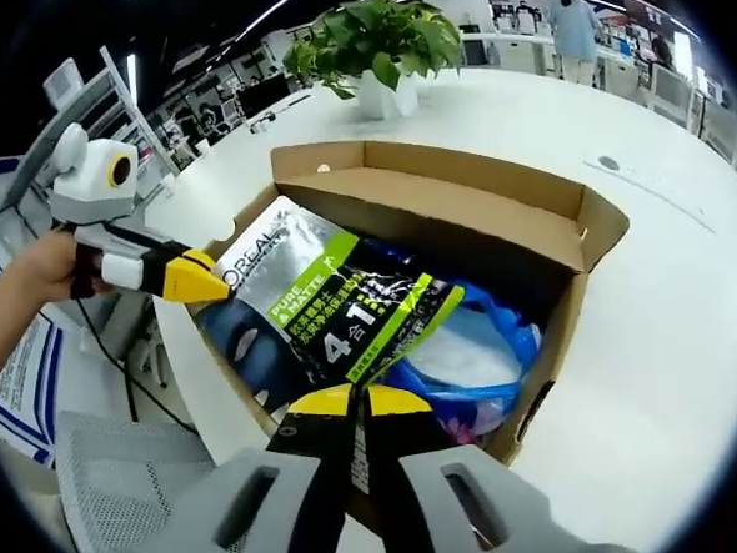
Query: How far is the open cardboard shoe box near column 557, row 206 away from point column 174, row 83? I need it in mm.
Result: roughly 6989 mm
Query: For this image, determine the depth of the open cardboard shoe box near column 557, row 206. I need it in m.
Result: roughly 0.211 m
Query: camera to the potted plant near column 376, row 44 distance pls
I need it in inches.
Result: roughly 13.5 in
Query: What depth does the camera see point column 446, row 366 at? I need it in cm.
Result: roughly 14.0 cm
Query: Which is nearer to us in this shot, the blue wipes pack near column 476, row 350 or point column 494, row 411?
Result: point column 494, row 411
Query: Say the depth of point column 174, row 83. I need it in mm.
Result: roughly 3420 mm
